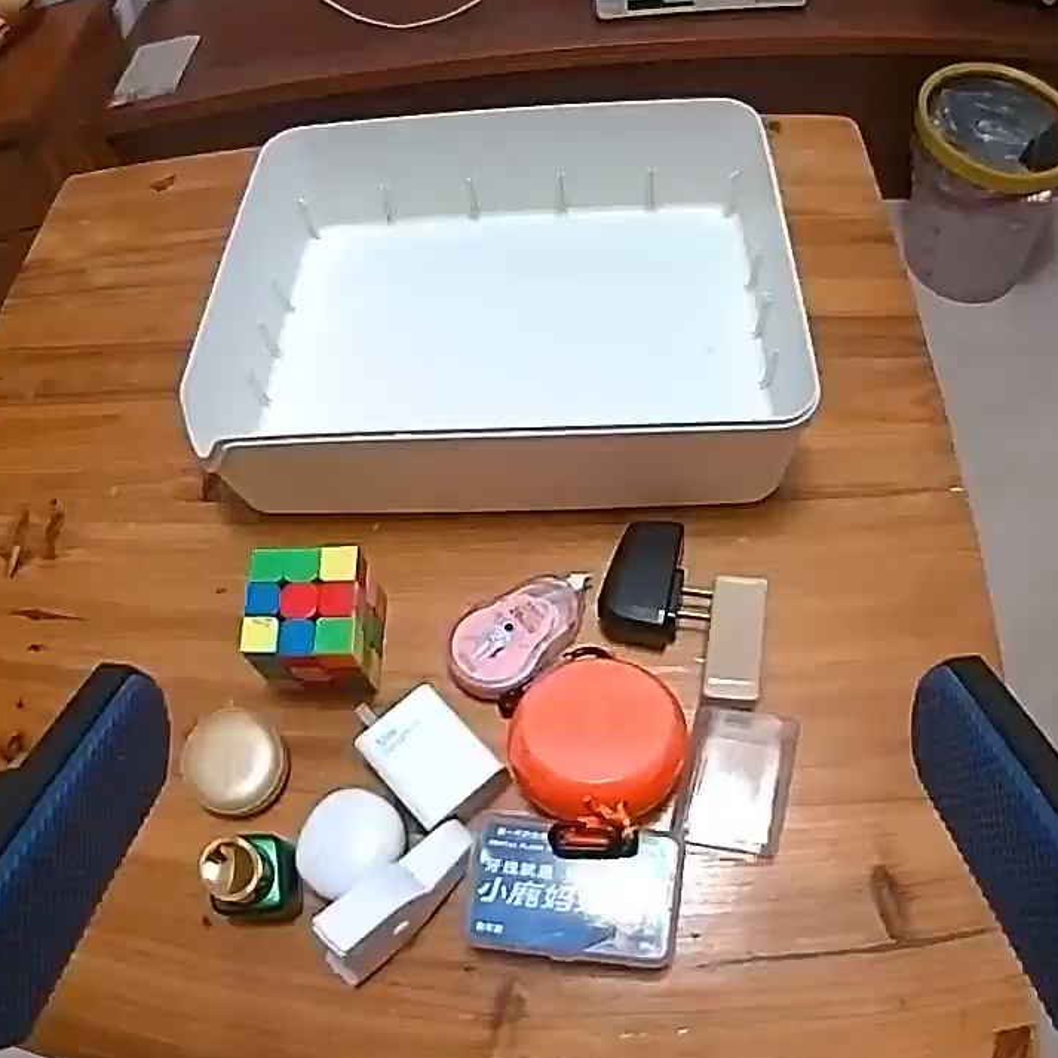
If the pink tape dispenser were moved slightly rightward in the frame, would it get farther from the colour cube near (310,613) in the image?
Yes.
Sweeping your gaze from the left side of the picture, which of the colour cube near (310,613) or the pink tape dispenser would you notice earlier?
The colour cube.
